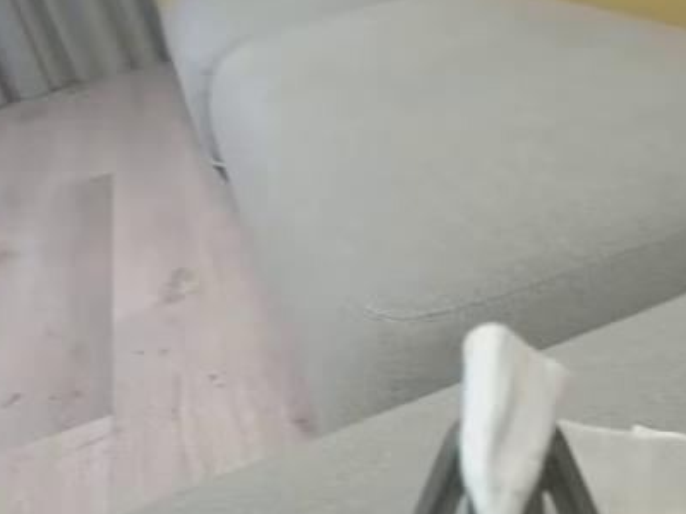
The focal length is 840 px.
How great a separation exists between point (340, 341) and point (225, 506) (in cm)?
24.3

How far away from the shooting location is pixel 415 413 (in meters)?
0.396

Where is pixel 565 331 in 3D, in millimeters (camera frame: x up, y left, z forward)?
(-48, -147, 543)

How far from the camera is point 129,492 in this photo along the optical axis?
1.029 meters

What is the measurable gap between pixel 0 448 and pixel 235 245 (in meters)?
0.591

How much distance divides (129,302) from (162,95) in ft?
5.200

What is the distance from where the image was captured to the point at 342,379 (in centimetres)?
59.9

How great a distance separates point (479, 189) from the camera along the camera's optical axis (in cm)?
64.8

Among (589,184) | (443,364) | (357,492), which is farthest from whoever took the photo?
(589,184)

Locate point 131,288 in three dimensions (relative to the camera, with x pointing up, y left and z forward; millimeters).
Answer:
(-62, 370, 1592)

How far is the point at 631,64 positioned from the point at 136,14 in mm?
2957

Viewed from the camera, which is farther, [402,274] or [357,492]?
[402,274]

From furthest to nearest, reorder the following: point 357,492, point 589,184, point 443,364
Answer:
point 589,184, point 443,364, point 357,492

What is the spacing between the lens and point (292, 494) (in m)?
0.355

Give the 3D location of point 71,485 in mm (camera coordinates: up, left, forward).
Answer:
(-286, 333, 1081)

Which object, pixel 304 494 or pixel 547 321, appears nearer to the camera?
pixel 304 494

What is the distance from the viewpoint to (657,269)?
55.7 centimetres

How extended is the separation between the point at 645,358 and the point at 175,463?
806 millimetres

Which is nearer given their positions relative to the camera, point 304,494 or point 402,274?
point 304,494

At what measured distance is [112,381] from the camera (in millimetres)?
1298

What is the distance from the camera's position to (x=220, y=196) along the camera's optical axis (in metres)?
1.935

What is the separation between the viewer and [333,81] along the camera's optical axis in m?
1.032

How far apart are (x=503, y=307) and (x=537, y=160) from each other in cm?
16.9
